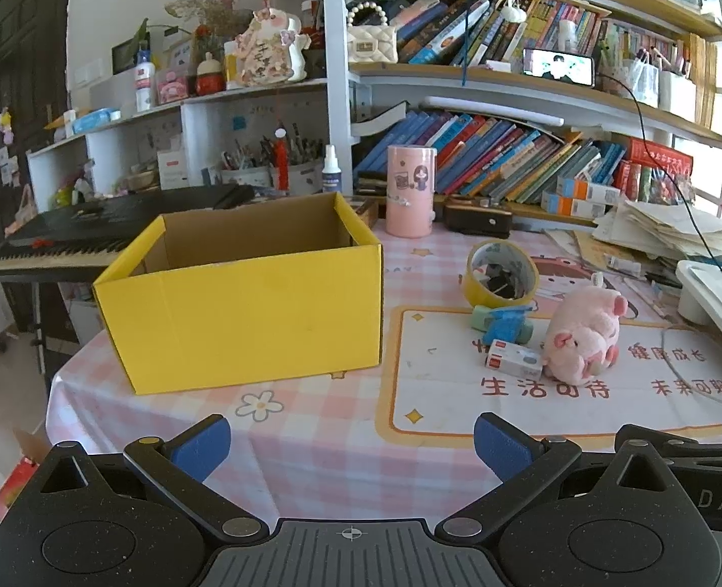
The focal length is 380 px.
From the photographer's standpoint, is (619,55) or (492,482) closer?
(492,482)

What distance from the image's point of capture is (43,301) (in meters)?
0.996

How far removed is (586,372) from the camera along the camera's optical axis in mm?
291

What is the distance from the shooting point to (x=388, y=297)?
18.29 inches

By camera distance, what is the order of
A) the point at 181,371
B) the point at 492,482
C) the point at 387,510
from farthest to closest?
the point at 181,371
the point at 387,510
the point at 492,482

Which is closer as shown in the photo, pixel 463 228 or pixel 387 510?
pixel 387 510

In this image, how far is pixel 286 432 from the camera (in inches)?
10.68

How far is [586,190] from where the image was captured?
695 mm

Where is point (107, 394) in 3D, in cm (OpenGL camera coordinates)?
(-25.0, -9.4, -30.1)

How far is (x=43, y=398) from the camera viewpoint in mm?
1226

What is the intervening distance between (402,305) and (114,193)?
106.1 centimetres

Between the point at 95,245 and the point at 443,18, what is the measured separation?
89.4 centimetres

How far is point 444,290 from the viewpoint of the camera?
48.3cm

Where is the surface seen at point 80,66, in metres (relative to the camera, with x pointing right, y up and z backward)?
(-1.083, 0.931, -0.968)

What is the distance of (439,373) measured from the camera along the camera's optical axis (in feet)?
1.093

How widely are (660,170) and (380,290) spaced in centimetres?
83.9

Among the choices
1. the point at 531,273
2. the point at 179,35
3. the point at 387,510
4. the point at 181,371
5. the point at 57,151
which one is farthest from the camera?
the point at 57,151

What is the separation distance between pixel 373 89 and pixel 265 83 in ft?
1.147

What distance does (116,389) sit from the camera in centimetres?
30.5

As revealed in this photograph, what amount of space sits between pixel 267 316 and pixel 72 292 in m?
1.345

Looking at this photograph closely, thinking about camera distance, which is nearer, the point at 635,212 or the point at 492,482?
the point at 492,482

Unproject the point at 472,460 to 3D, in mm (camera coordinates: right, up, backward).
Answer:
(81, -119, -245)

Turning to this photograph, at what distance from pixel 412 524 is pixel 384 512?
257mm
